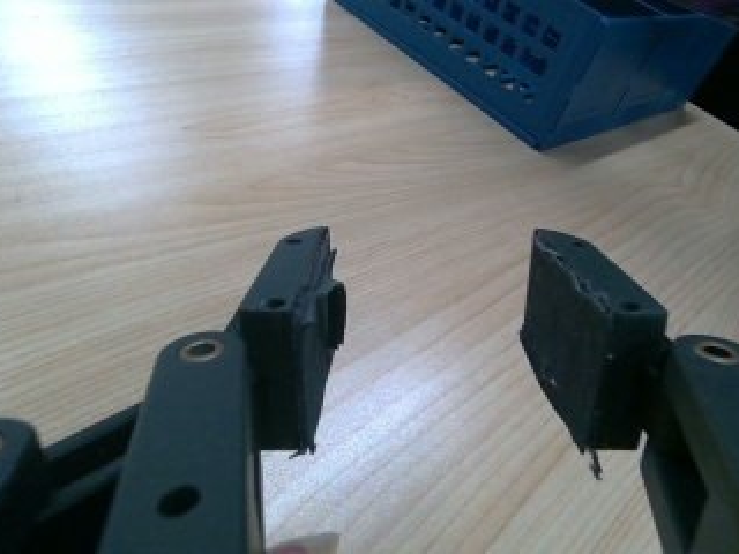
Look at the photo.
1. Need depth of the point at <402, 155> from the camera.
Roughly 11.6 inches from the viewpoint.
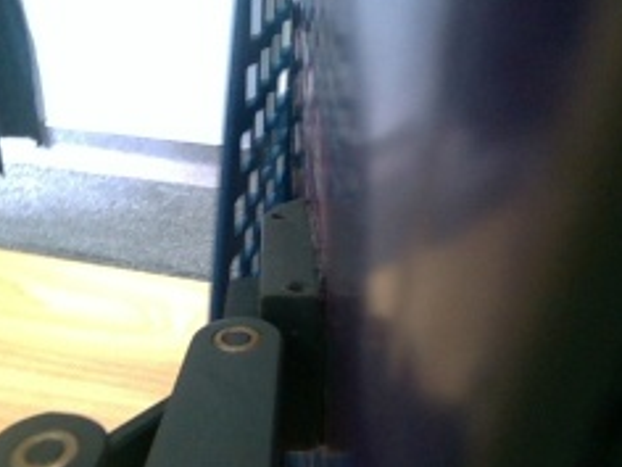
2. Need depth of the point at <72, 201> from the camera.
Roughly 60.7 inches from the viewpoint.
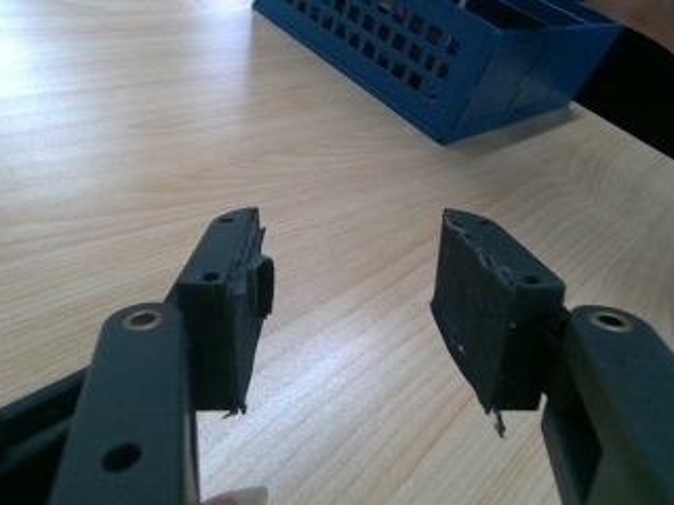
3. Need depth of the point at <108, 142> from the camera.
Roughly 9.8 inches from the viewpoint.
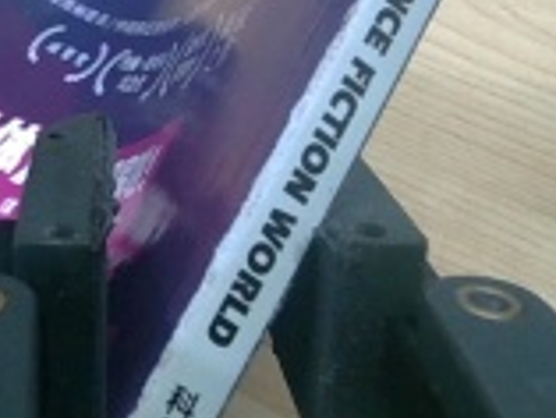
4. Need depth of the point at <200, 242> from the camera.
Roughly 3.0 inches from the viewpoint.
